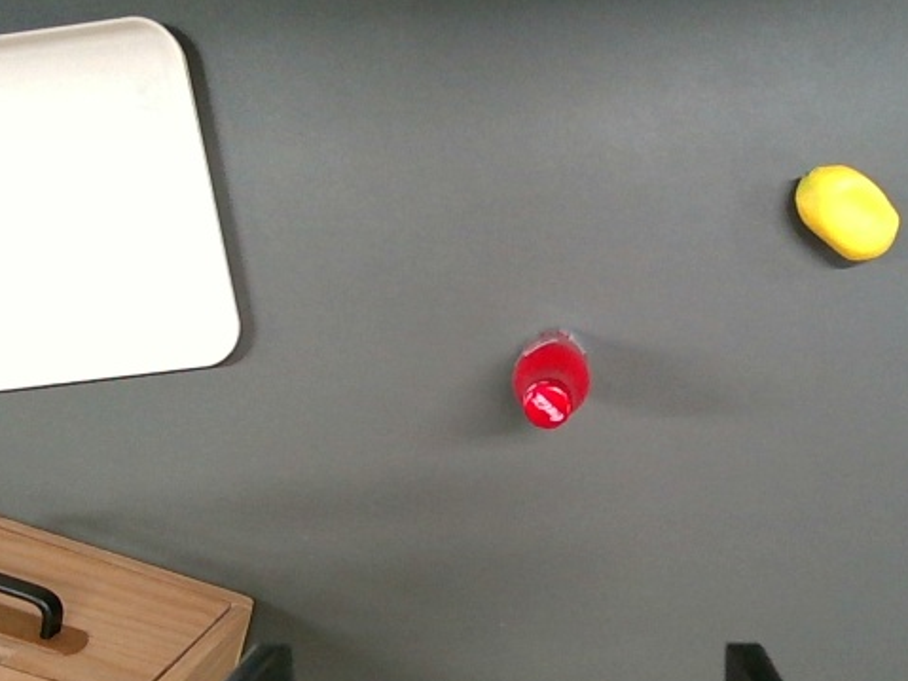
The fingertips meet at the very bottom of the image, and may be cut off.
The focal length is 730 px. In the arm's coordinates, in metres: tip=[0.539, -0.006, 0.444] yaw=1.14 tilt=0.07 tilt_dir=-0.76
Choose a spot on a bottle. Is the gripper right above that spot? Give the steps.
Bottle: pixel (552, 382)
Going straight down, the gripper lands at: (544, 396)
Error right in the image ≈ 0.005 m
Error up in the image ≈ 0.007 m
Image right, in the arm's axes = (cos(yaw), sin(yaw)) = (cos(1.14), sin(1.14)) = (0.418, 0.909)
Image up, in the arm's axes = (-sin(yaw), cos(yaw)) = (-0.909, 0.418)
Move = error right · image right + error up · image up = 0.005 · (0.418, 0.909) + 0.007 · (-0.909, 0.418) = (-0.004, 0.007) m
New position = tip + move = (0.539, -0.006) + (-0.004, 0.007) = (0.535, 0.001) m
Distance to move = √((-0.004)² + 0.007²) = 0.008 m
Lined up (within 0.02 m)? 0.008 < 0.02, so yes
